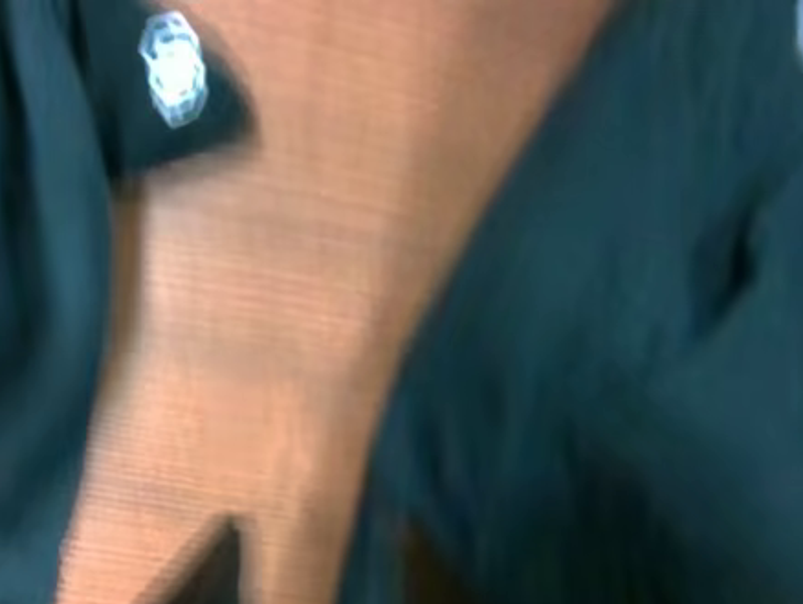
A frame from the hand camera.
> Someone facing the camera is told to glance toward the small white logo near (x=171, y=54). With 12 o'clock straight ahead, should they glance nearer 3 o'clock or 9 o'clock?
3 o'clock
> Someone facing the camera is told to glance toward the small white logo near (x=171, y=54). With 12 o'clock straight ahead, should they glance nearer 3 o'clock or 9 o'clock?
3 o'clock
